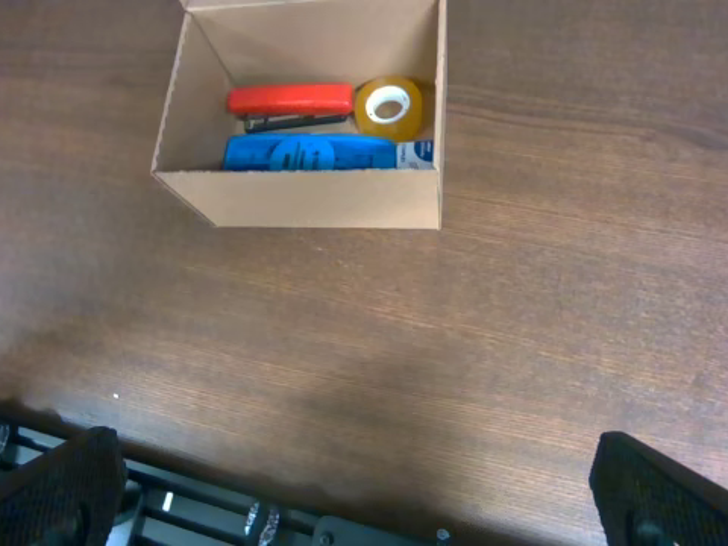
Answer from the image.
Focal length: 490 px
Q1. I need the width of the close tape roll located at (389, 106).
A. 1.2in B. 2.2in C. 4.0in D. 0.7in
A1. B.

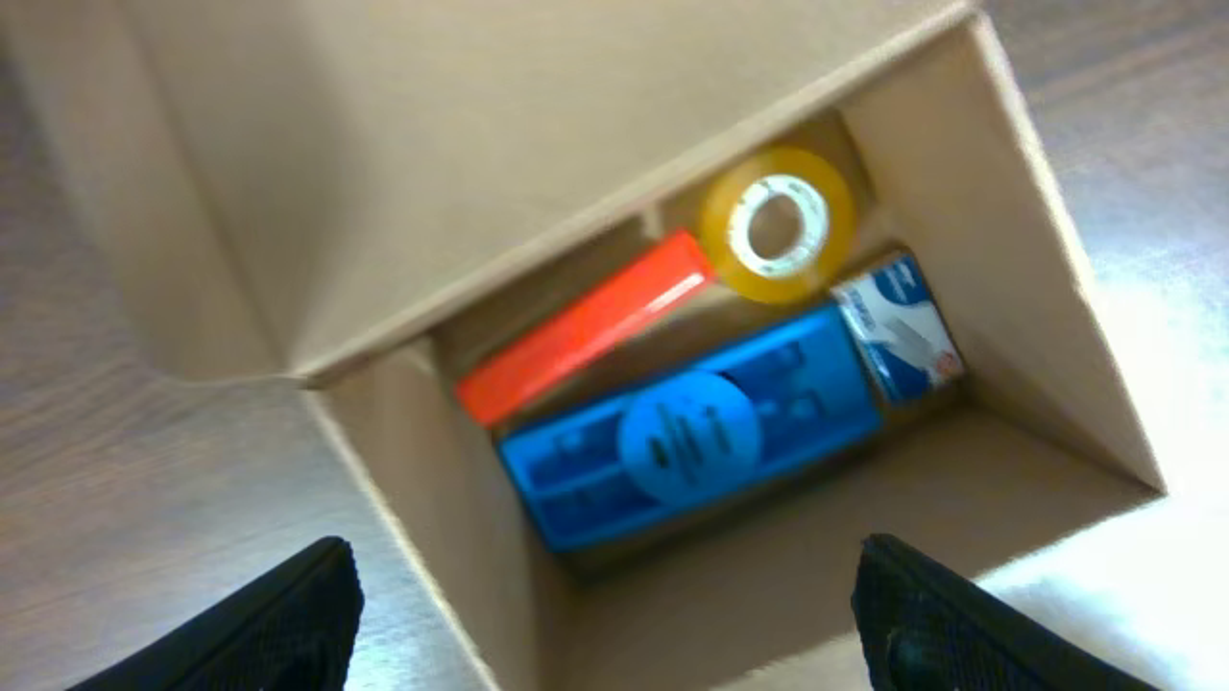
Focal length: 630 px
Q2. I need the width of the tape roll located at (778, 252).
A. 1.3in B. 3.8in C. 2.2in D. 0.8in
A2. C.

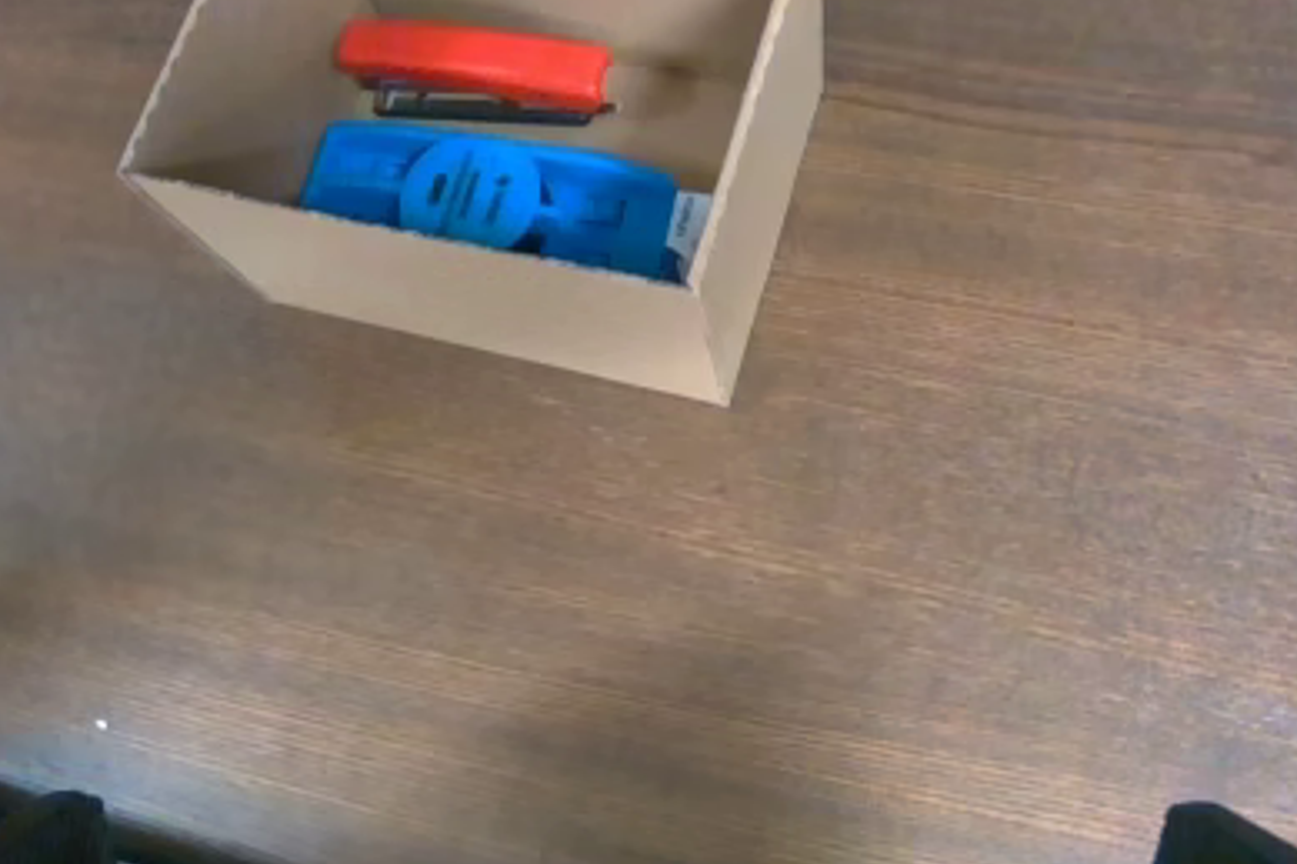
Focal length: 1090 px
Q3. I need the width of the stapler located at (441, 71).
A. 0.9in B. 1.3in
A3. B.

